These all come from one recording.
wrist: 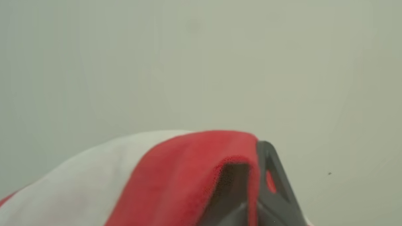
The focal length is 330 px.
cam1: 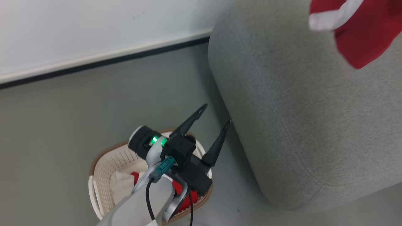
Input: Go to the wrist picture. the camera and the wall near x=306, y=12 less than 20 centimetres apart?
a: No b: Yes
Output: a
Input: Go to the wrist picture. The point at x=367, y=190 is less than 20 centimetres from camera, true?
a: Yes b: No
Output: b
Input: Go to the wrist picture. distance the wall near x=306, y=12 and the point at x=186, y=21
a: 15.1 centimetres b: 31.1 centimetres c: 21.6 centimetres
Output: a
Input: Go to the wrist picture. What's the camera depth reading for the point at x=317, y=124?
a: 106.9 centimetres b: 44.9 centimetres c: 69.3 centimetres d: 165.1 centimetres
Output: b
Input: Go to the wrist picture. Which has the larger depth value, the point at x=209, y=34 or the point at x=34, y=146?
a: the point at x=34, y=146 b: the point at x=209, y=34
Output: a
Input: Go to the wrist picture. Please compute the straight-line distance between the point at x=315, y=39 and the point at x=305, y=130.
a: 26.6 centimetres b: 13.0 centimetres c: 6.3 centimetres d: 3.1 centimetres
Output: b
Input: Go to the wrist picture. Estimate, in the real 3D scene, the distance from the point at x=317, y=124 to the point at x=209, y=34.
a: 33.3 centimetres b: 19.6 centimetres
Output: b
